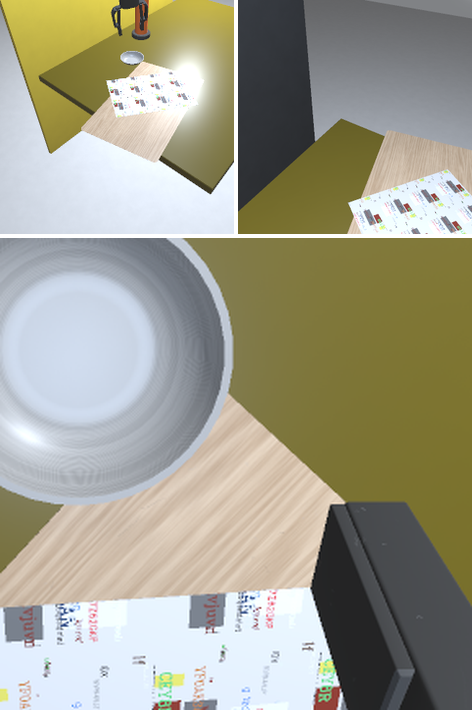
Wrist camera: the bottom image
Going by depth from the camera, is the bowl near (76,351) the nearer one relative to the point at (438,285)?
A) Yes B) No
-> A)
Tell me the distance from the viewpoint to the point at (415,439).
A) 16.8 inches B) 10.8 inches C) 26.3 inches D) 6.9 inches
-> B)
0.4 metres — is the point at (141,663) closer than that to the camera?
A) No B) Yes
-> B)
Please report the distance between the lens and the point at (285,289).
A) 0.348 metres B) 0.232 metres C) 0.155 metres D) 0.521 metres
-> B)
